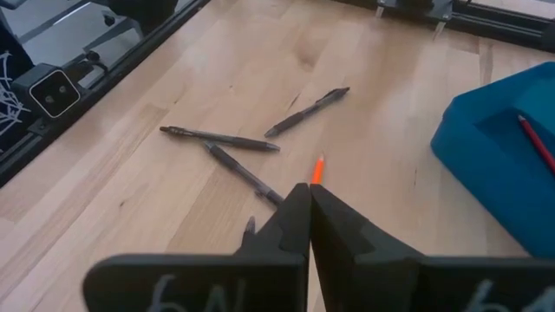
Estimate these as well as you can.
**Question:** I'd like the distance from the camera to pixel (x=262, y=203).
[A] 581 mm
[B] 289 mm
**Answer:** B

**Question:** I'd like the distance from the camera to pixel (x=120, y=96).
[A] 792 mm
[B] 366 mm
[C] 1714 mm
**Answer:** B

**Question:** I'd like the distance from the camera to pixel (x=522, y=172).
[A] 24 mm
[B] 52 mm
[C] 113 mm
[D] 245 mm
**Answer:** D

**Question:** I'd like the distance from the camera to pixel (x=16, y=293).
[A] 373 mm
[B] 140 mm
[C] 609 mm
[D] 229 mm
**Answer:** D

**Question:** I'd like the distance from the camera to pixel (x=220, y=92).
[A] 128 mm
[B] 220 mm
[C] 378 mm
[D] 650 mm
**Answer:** C

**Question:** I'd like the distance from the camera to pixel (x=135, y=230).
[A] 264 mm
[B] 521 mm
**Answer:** A

